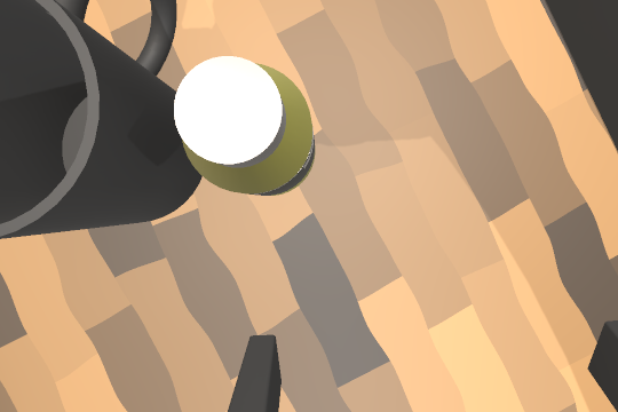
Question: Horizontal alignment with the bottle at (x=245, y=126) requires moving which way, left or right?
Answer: From what I can see, left.

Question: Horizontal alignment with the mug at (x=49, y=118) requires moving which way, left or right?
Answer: From what I can see, left.

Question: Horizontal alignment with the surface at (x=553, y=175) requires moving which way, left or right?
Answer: From what I can see, right.

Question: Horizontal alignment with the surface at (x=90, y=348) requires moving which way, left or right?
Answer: From what I can see, left.

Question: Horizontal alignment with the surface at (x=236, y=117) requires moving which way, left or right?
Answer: From what I can see, left.

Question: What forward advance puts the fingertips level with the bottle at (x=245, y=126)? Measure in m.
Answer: Still 0.049 meters.

